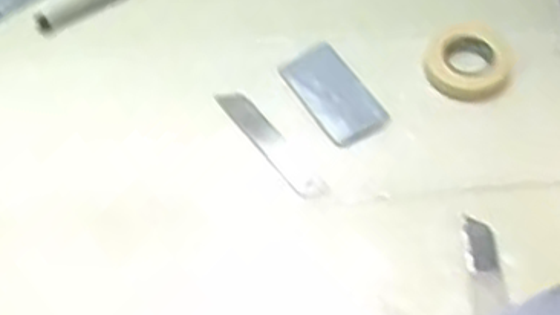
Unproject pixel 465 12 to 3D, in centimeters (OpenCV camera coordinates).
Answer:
(13.0, -10.1, 66.9)

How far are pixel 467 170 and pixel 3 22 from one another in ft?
1.117

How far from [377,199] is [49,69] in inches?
9.67

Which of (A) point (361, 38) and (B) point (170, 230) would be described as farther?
(A) point (361, 38)

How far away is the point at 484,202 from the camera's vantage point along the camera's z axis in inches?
23.51

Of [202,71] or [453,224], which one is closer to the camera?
[453,224]

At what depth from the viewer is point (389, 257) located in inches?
23.27

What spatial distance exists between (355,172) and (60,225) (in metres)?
0.192

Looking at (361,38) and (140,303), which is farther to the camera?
(361,38)

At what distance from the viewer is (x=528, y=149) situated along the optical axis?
2.013 feet

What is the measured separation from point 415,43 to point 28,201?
0.922ft

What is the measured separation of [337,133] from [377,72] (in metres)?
0.055

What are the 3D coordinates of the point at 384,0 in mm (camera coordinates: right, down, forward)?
(76, -114, 692)

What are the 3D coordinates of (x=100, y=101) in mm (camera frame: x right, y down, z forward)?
(-124, -38, 655)

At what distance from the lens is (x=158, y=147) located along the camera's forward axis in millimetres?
637

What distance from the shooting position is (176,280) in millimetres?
595

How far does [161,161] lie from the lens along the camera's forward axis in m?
0.632

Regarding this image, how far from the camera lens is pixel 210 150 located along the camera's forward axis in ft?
2.077

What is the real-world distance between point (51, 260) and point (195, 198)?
0.099 metres

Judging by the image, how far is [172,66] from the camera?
2.187 ft

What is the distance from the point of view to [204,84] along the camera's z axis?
65.5cm
